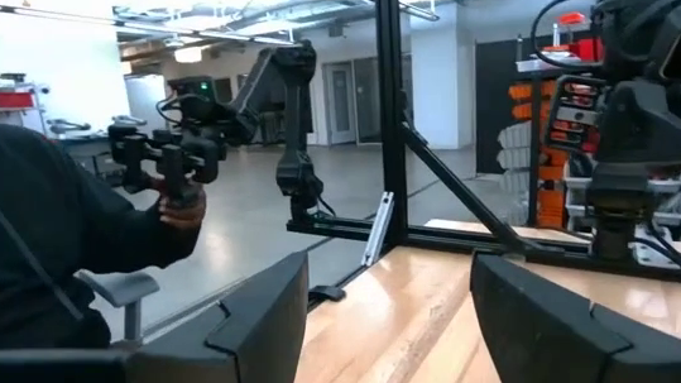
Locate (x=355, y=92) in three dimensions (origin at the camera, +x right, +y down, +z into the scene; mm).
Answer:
(207, -1335, 5566)

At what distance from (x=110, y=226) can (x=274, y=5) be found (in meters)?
5.07

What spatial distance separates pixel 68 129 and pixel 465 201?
546.1 centimetres

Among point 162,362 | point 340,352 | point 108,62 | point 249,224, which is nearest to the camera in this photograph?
point 162,362

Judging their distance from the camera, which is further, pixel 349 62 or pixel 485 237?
pixel 349 62

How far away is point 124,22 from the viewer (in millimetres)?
4990

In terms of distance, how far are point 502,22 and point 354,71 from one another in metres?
1.91

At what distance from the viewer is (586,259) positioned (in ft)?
2.03

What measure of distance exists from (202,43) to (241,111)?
16.936ft

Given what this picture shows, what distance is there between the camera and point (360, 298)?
1.947ft

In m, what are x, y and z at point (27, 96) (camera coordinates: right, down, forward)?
(-3.529, -1.066, 4.640)

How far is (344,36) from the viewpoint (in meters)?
5.40

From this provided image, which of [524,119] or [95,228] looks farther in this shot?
[524,119]

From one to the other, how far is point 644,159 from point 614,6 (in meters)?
0.16

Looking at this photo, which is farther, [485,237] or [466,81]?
[466,81]

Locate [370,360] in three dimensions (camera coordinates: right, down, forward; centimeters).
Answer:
(3.4, 18.9, 44.9)

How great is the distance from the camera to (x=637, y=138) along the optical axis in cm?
27.5

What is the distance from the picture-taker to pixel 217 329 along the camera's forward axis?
0.210ft

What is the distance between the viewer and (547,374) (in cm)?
7.0

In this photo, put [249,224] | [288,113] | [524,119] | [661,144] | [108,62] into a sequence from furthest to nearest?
1. [108,62]
2. [249,224]
3. [524,119]
4. [288,113]
5. [661,144]

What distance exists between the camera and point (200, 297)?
8.053ft

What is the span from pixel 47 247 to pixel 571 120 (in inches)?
27.33

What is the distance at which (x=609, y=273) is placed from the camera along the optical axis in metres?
0.60
